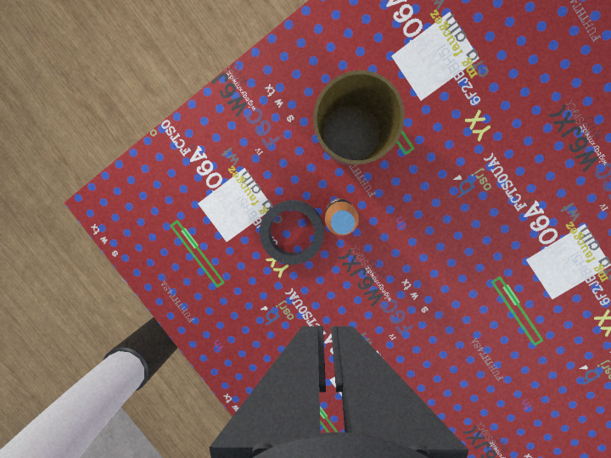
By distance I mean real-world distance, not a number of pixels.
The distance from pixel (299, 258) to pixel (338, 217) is 14.8cm.
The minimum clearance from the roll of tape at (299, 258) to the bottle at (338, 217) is 0.9cm.
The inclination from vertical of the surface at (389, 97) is 1 degree.
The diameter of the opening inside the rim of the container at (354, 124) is 9.9cm.
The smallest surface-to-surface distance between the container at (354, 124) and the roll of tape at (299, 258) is 8.2cm.
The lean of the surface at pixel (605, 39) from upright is 90 degrees.
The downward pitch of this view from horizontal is 80 degrees.
